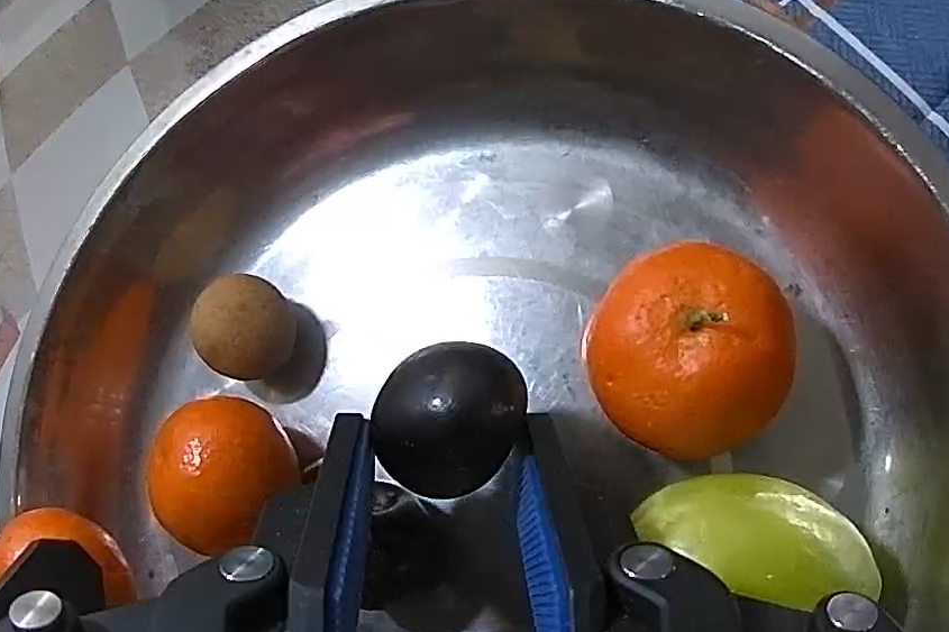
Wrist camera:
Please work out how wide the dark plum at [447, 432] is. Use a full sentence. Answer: The dark plum at [447, 432] is roughly 29 millimetres across.
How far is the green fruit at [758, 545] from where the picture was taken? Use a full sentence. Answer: The distance from the camera to the green fruit at [758, 545] comes out to 94 millimetres.
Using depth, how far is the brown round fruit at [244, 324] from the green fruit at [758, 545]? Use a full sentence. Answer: A straight line from the brown round fruit at [244, 324] to the green fruit at [758, 545] would be 116 millimetres long.
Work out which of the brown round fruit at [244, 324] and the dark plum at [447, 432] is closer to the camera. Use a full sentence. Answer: Of the brown round fruit at [244, 324] and the dark plum at [447, 432], the camera is closer to the dark plum.
